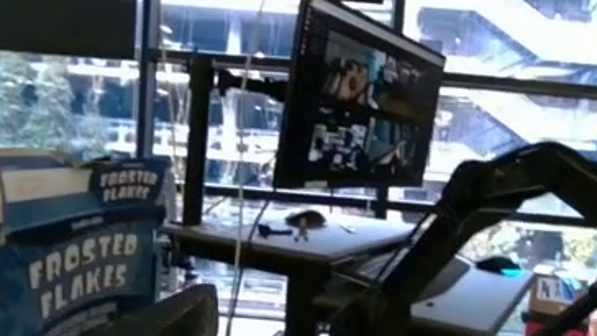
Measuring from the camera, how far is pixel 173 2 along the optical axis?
129.67 inches

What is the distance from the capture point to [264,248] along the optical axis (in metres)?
1.140

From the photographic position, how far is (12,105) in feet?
11.020

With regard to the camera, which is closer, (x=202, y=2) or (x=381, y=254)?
(x=381, y=254)

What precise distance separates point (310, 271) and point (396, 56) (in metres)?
0.537

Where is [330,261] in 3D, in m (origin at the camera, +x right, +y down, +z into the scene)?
(0.066, 0.189, 1.061)

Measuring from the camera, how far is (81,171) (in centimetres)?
40.5

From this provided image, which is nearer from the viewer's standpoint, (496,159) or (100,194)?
(100,194)

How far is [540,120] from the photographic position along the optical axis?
10.582 feet

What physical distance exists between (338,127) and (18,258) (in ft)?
2.699

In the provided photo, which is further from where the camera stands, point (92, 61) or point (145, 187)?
point (92, 61)

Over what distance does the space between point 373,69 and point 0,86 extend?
2905 mm

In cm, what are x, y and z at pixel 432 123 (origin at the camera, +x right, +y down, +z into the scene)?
(36.3, -11.9, 142.0)

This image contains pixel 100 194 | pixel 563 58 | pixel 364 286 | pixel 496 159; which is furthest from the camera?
pixel 563 58

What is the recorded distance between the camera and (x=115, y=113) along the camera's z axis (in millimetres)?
3329

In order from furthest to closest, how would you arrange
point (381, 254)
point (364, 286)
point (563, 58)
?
point (563, 58) → point (381, 254) → point (364, 286)

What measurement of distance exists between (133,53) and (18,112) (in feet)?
2.526

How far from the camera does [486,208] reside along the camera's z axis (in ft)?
1.740

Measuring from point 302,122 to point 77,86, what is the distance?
267.4 cm

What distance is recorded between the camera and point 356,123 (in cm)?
115.6

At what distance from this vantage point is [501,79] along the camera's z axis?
3.211 m

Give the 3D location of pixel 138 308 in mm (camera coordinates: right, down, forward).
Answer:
(-147, 132, 502)

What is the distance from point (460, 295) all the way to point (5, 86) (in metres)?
3.144
